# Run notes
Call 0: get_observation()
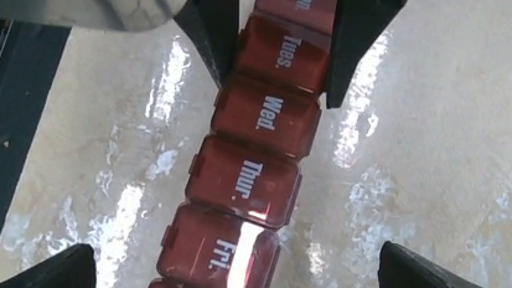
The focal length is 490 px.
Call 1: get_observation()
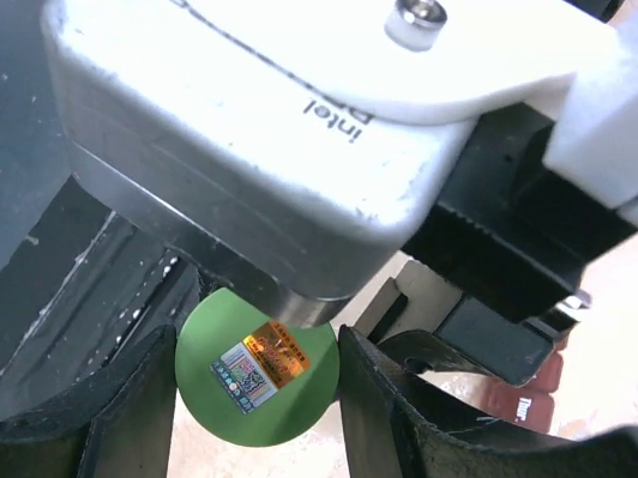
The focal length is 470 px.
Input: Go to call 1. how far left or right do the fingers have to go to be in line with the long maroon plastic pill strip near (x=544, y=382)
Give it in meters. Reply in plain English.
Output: The arm's lateral step to align the jaws with the long maroon plastic pill strip near (x=544, y=382) is 0.187 m right.
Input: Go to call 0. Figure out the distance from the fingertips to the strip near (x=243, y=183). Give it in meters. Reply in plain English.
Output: The Euclidean distance from the gripper fingertips to the strip near (x=243, y=183) is 0.037 m.
